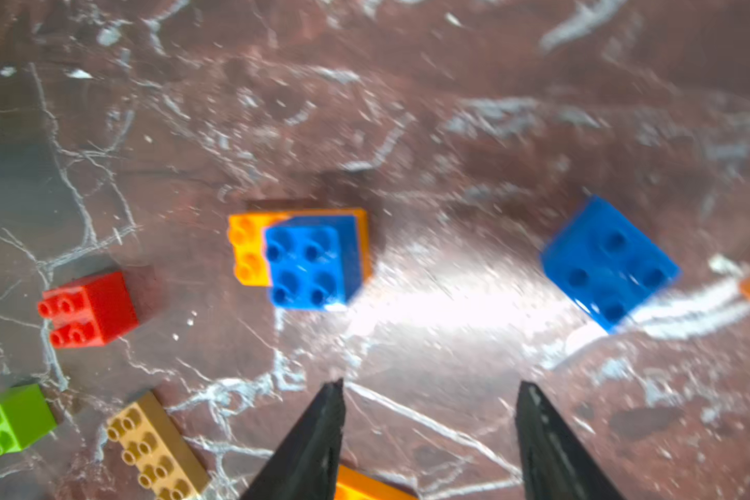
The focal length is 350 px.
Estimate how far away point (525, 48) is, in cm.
13.1
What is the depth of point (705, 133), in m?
0.124
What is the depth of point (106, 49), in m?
0.171
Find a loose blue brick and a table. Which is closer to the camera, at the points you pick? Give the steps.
Loose blue brick: pixel (608, 264), depth ~ 11.8 cm
Table: pixel (477, 110), depth ~ 13.9 cm
Depths: 11.8 < 13.9
Answer: loose blue brick
